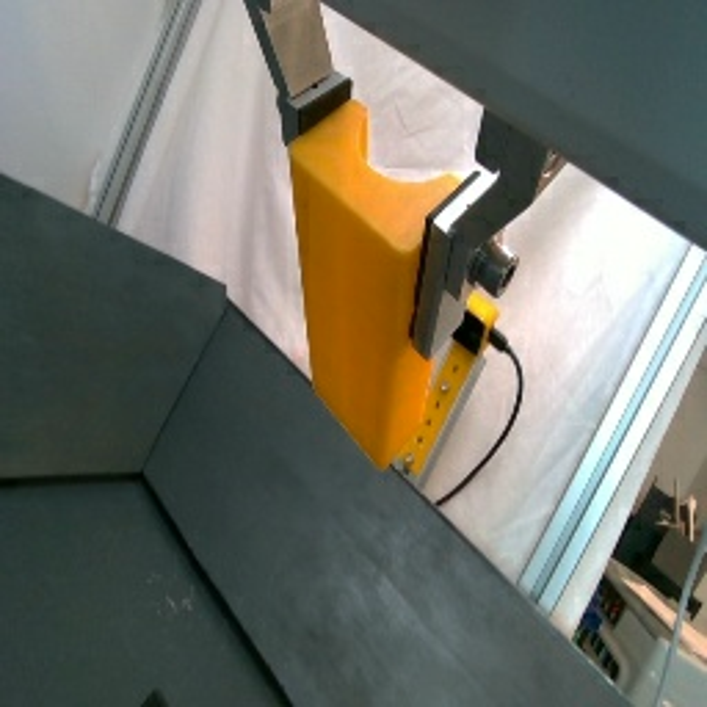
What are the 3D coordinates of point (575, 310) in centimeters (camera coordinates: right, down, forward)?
(27.7, -4.1, 51.7)

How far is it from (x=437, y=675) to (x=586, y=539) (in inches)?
7.62

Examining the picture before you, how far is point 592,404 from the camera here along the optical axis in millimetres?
490

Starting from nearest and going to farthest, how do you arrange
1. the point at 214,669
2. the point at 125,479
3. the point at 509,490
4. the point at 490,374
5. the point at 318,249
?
the point at 318,249, the point at 214,669, the point at 125,479, the point at 509,490, the point at 490,374

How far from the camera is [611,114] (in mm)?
66

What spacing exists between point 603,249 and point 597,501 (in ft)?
0.744

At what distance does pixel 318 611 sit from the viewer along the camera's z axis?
39.7 centimetres

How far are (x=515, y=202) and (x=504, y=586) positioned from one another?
1.293 feet

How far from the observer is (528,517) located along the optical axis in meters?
0.506

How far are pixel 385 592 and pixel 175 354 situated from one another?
32.3 centimetres

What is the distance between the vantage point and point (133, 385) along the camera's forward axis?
0.474 m

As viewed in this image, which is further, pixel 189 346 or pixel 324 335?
pixel 189 346

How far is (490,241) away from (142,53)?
1.013 m

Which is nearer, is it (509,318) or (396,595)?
(396,595)

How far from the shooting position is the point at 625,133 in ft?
0.215

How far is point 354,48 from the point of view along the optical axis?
0.744 metres

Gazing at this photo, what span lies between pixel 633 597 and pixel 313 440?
1.033m

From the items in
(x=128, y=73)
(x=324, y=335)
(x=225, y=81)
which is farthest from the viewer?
(x=128, y=73)

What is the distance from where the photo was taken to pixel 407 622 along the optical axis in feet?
1.295

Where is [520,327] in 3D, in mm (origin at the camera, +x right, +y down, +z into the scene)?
(221, -28, 544)

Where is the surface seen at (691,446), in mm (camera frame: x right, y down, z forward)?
(3156, 611, 3899)

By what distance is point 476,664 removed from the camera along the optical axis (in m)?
0.378
